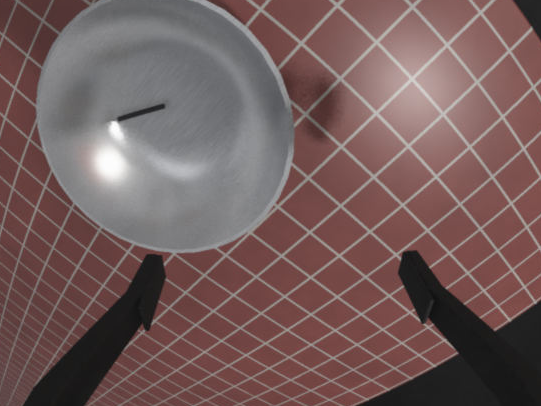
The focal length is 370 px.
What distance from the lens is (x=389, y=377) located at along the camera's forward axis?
39.0cm

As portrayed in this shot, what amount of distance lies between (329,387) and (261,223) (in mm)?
254

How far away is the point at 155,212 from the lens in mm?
266

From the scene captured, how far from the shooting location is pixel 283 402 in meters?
0.440

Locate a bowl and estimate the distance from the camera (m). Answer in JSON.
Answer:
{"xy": [178, 149], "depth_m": 0.265}

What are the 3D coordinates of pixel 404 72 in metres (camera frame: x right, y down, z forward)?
(0.089, -0.087, 0.222)

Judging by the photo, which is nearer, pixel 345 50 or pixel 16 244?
pixel 345 50

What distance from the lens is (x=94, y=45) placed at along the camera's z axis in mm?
205

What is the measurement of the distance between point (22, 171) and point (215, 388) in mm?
353

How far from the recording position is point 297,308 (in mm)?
341

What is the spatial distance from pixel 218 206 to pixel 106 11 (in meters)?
0.151

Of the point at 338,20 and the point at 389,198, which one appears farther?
the point at 389,198

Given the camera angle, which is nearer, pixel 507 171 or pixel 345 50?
pixel 345 50

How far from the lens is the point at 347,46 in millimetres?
219

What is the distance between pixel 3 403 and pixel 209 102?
1025 mm

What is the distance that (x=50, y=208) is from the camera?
12.46 inches

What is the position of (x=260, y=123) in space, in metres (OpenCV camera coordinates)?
(-0.006, -0.052, 0.234)

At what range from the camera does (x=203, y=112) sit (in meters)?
0.249
